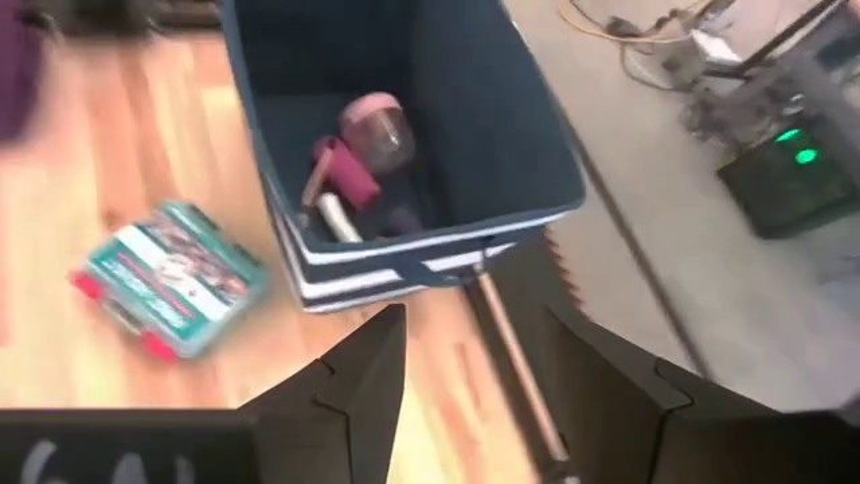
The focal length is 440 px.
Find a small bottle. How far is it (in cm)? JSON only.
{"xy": [374, 127], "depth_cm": 58.3}
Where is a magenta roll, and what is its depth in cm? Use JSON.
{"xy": [351, 179], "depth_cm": 57.7}
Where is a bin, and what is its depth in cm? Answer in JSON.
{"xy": [320, 51], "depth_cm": 59.1}
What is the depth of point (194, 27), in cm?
65.6
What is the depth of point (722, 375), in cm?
193.7
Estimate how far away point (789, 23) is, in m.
2.64
